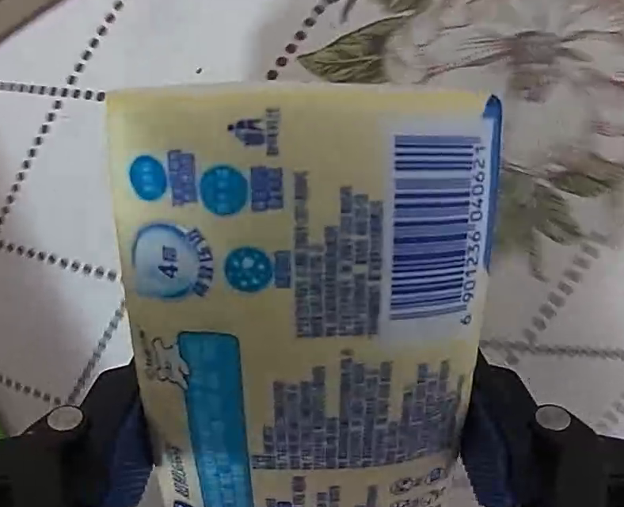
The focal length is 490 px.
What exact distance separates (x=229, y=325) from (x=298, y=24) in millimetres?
95

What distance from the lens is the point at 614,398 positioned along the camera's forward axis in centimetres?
14.6

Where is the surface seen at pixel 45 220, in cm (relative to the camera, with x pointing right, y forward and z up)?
(-8.9, 14.5, 0.9)

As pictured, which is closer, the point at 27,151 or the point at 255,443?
the point at 255,443

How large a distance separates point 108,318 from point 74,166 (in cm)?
5.1

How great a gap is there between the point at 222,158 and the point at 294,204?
0.48 inches

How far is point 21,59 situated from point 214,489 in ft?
0.48

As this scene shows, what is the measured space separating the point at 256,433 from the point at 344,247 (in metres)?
0.04

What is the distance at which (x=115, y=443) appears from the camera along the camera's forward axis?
0.239 ft

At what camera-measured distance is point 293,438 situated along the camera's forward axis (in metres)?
0.08

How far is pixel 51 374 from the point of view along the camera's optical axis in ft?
0.51

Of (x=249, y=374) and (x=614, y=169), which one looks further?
(x=614, y=169)

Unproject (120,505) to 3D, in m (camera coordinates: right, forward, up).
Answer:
(-0.032, 0.070, -0.044)

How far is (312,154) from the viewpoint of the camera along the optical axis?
0.220 feet

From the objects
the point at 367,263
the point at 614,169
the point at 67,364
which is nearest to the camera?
the point at 367,263

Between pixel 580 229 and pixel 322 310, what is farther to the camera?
pixel 580 229

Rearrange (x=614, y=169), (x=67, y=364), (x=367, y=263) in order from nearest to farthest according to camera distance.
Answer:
(x=367, y=263) → (x=614, y=169) → (x=67, y=364)

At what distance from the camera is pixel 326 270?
73mm

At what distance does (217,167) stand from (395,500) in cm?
7.5

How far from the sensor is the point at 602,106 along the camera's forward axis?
128 mm

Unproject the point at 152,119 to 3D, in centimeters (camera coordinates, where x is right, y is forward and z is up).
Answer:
(-2.3, 6.5, 1.9)

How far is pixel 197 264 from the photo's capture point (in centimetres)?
7.2

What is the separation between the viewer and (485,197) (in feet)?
0.24
